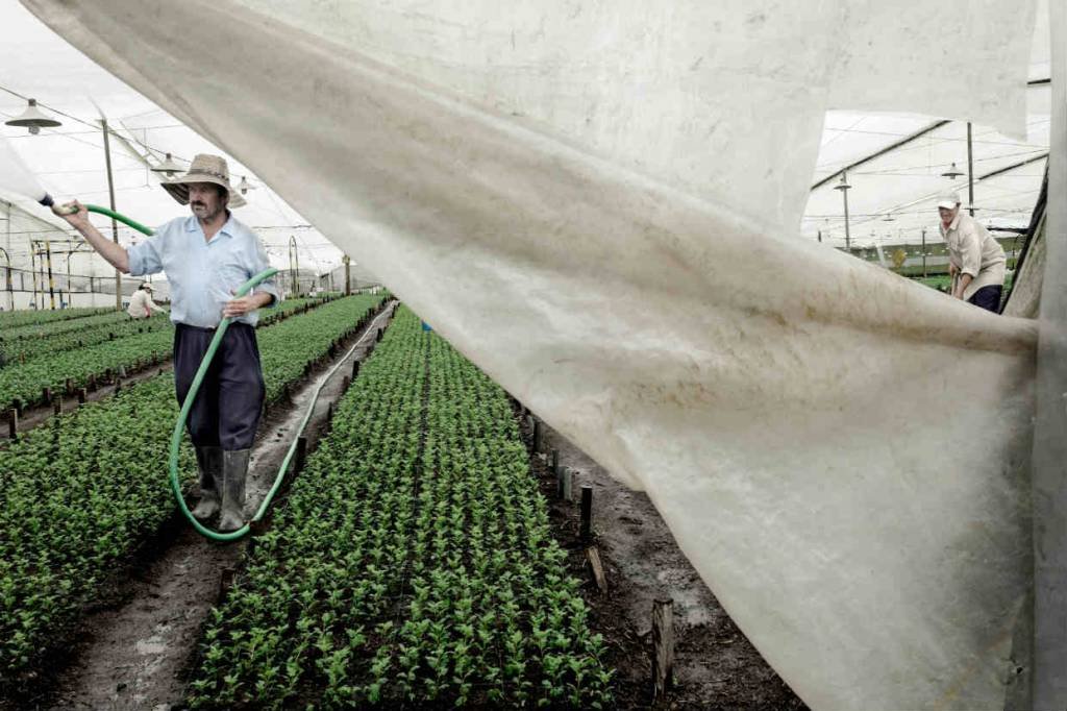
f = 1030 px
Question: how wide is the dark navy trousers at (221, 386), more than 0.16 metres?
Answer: Yes.

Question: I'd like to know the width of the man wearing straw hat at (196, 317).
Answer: 0.5 metres.

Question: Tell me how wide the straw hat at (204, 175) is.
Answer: 0.3 metres.

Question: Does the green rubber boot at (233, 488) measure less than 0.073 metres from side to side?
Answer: No.

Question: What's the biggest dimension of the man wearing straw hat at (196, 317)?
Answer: 1.7 metres.

